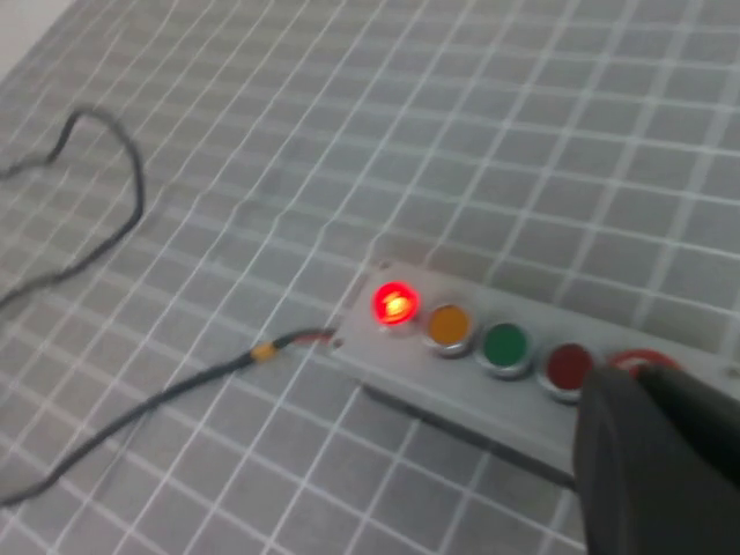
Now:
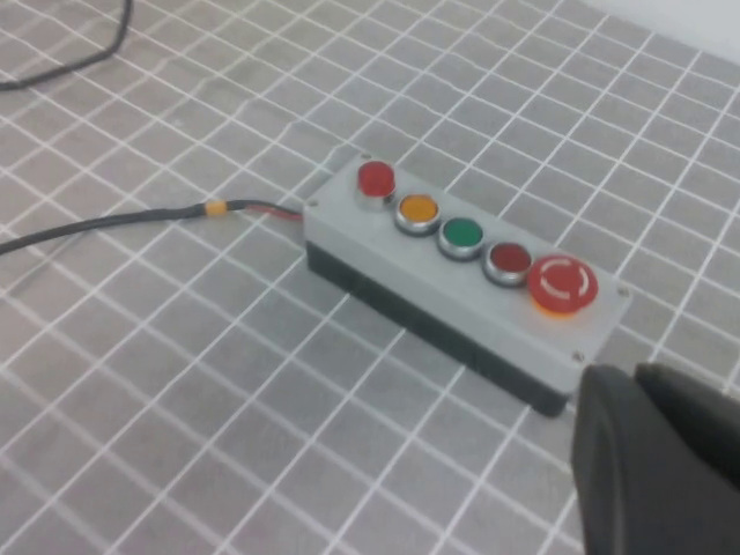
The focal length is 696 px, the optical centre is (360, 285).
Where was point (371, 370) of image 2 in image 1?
[456, 513]
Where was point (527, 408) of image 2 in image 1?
hidden
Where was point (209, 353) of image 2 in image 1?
[282, 529]
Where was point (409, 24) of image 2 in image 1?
[428, 64]
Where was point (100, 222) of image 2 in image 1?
[162, 397]
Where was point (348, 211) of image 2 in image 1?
[376, 343]
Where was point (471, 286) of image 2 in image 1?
[530, 408]
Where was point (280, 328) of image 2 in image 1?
[350, 480]
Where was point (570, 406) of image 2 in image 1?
hidden
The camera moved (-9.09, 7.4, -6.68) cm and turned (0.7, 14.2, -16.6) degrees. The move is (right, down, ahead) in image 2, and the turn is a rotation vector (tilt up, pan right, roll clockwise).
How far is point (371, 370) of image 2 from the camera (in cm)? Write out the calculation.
In image 1: (456, 513)
Lens distortion: small
Without the rotation = (456, 513) rotated by (-0.7, -14.2, 16.6) degrees = (214, 517)
Parallax in x = 214 - 371 = -157 px
Pixels from centre = 214 - 360 = -146 px
Depth = (focal length · move right - pixels from centre · move ahead) / parallax = (696 · (-9.09) - (-146) · (-6.68)) / (-157) = (-6326.64 - 975.28) / (-157) = -7301.92 / (-157) = 46.5 cm
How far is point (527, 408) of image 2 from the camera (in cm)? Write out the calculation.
In image 1: hidden, so can't triangulate
Depth by eye ≈ 44.9 cm
